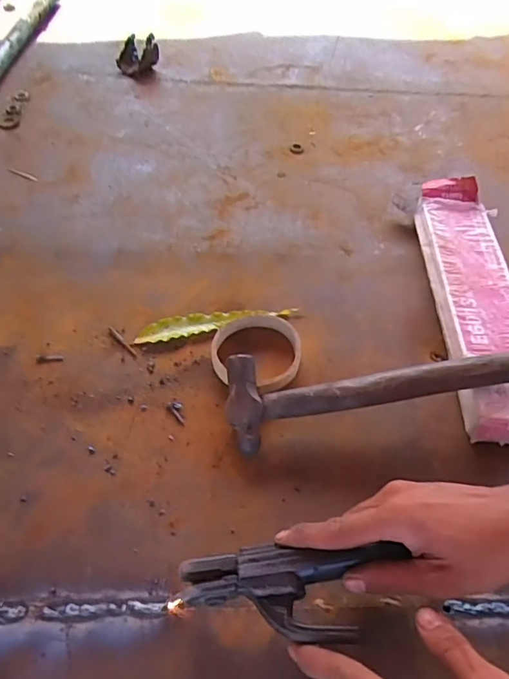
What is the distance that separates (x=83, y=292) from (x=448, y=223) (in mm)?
433

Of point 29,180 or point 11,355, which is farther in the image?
point 29,180

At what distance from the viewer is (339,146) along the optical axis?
73.3 centimetres

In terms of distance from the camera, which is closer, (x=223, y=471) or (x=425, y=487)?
(x=425, y=487)

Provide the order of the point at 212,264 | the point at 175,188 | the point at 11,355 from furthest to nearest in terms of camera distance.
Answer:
the point at 175,188 > the point at 212,264 > the point at 11,355

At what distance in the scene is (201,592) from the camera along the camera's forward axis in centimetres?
32.9

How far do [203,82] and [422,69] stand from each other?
0.408 meters

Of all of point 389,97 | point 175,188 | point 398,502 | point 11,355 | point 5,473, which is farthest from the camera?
point 389,97

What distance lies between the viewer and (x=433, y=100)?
839 mm

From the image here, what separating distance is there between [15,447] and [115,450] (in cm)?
8.7

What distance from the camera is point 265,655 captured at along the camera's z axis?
1.130 ft

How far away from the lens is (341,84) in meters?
0.840

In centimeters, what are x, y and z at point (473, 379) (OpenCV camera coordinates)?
(19.3, 3.5, 43.4)

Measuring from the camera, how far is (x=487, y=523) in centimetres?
31.1

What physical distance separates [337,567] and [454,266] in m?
0.357

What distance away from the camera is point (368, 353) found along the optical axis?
515mm

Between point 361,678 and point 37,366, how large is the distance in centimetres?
38.1

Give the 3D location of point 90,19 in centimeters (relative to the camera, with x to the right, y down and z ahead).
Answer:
(-43.9, -85.7, 131.6)

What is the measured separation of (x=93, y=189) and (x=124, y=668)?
0.528 metres

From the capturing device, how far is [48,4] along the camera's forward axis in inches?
35.81

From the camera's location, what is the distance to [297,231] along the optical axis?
61.4 cm

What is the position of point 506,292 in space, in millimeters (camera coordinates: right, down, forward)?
(268, -50, 522)

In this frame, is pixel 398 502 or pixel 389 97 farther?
pixel 389 97
